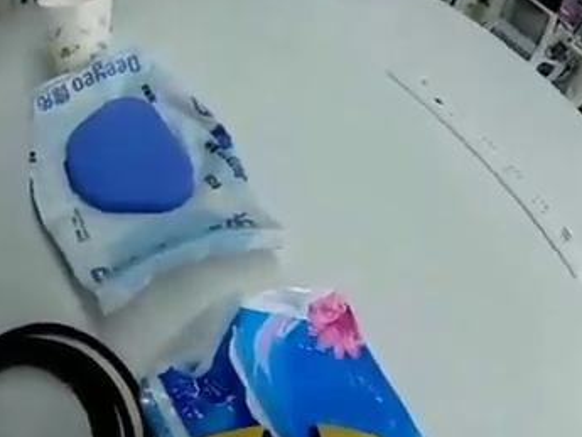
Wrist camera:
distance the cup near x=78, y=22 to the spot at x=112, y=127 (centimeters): 10
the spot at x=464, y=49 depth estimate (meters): 0.53
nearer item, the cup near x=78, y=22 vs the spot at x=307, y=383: spot at x=307, y=383
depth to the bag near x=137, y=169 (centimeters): 20
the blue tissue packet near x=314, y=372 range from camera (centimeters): 12
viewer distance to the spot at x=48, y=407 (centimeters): 12
